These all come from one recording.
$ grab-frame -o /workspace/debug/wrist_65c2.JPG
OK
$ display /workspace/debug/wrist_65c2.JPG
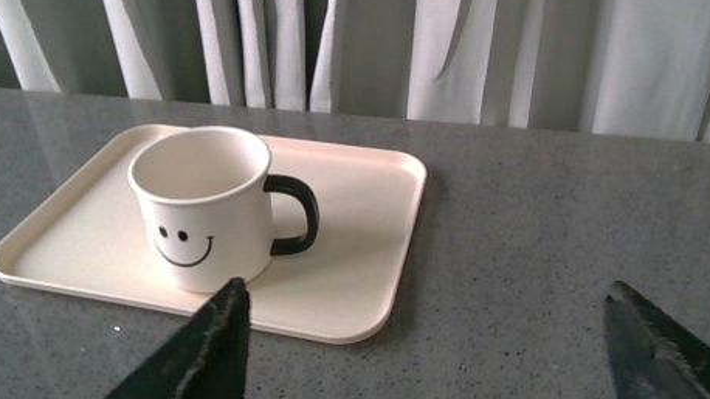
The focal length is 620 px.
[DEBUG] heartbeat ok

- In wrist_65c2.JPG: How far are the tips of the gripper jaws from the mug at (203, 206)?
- around 30.1cm
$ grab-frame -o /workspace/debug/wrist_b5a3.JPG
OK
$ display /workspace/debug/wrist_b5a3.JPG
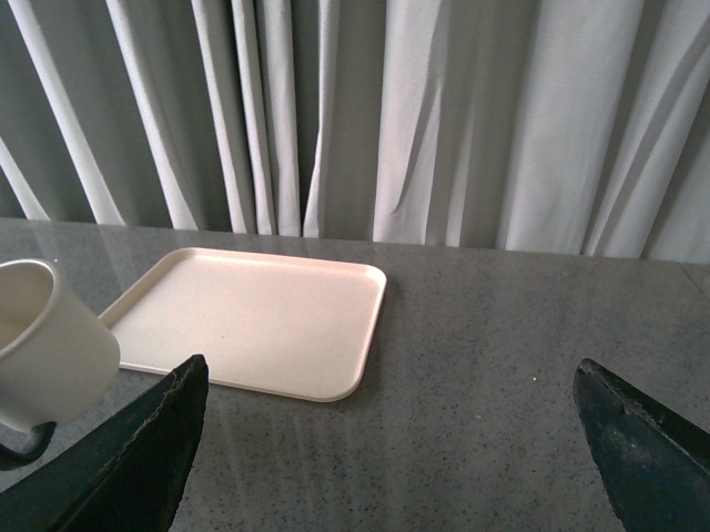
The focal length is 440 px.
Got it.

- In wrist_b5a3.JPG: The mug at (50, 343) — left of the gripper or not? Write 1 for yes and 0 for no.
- 1
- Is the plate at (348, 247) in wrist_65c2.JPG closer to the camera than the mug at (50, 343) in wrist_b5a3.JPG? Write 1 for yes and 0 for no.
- 0
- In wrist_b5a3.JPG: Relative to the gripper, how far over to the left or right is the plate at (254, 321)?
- left: 12.3cm
